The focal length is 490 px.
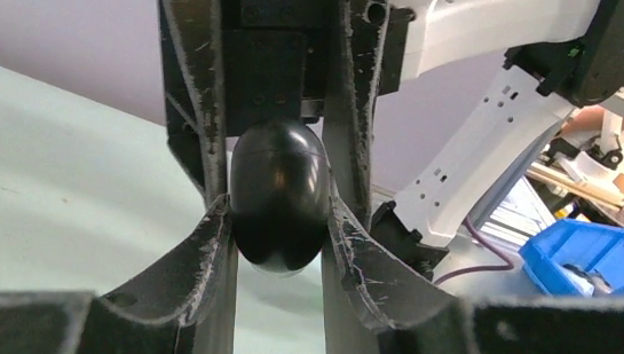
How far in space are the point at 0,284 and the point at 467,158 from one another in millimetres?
461

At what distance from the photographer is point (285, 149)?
11.3cm

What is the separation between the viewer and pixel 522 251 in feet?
2.837

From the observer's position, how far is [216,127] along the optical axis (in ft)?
0.543

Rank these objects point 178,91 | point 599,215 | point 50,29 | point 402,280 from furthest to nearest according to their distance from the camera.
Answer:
point 599,215
point 50,29
point 178,91
point 402,280

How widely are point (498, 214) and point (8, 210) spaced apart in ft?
2.839

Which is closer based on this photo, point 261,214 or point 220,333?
point 220,333

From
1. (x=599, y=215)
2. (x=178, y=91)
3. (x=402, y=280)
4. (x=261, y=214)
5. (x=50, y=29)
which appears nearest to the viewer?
(x=402, y=280)

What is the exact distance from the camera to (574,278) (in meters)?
0.844

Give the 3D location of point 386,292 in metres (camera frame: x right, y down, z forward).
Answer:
(0.011, 0.018, 0.078)

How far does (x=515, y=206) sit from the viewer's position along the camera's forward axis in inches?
43.07

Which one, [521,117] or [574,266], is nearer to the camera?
[521,117]

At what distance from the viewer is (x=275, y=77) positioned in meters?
0.213

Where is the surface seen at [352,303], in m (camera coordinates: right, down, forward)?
(0.006, 0.020, 0.079)

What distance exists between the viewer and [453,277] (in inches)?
30.44

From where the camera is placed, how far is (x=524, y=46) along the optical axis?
0.456 m

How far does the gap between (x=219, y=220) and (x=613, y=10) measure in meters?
0.406

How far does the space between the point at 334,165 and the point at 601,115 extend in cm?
142.1

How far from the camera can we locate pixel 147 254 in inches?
21.65

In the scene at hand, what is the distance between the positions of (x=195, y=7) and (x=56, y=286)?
1.298 feet

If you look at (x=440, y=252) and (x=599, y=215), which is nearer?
(x=440, y=252)

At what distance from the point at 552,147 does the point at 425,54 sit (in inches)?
48.47

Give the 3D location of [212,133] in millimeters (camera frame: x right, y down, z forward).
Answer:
(-34, -15, 165)
